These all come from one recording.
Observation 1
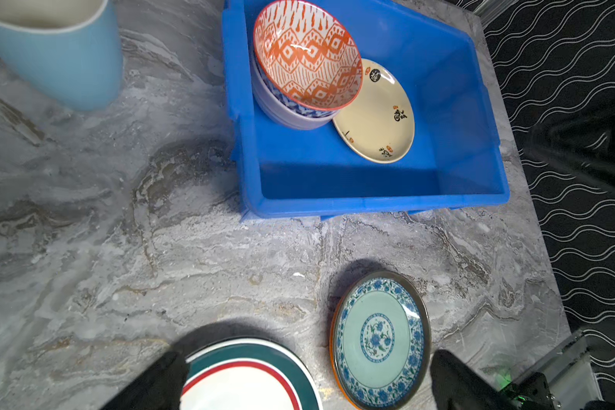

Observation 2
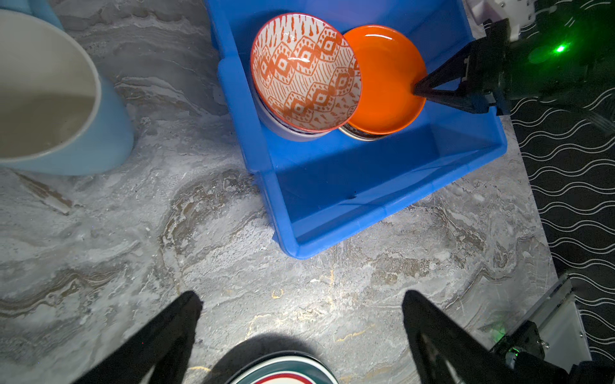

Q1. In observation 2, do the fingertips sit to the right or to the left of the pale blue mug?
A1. right

